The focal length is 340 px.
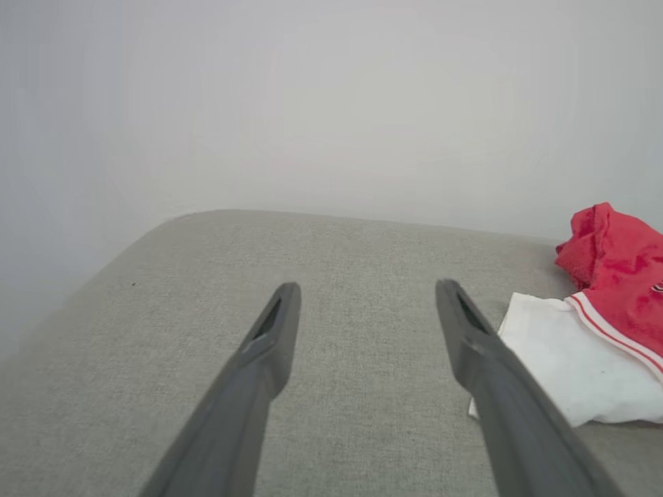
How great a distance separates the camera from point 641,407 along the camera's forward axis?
0.587 feet

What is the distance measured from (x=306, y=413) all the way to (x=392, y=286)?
5.85 inches

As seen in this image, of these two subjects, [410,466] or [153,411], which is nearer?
[410,466]

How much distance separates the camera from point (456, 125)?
534mm

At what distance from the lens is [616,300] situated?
239mm

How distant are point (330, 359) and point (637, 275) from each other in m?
0.270

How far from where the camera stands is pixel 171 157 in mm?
639

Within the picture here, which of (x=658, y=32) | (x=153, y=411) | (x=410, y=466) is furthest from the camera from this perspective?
(x=658, y=32)

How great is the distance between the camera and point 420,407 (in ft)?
0.711

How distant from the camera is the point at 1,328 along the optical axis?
2.103ft

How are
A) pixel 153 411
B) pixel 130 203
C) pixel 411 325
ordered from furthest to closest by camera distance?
pixel 130 203, pixel 411 325, pixel 153 411

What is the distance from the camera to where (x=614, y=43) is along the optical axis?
0.447 metres

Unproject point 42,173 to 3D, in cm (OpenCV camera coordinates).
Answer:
(-55.3, -14.4, 69.7)

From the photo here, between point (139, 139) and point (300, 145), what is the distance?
11.37 inches

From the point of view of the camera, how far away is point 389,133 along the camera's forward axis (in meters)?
0.556

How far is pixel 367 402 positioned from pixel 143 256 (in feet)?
1.018

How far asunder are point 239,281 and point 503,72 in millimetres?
482

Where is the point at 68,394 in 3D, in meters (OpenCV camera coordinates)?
(-0.182, 0.102, 0.244)

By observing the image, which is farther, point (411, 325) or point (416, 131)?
point (416, 131)

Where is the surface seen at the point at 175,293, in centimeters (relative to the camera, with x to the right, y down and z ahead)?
(-14.7, 4.3, 33.6)

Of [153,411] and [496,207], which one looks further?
[496,207]

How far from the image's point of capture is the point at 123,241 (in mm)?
748

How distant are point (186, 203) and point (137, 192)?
96mm
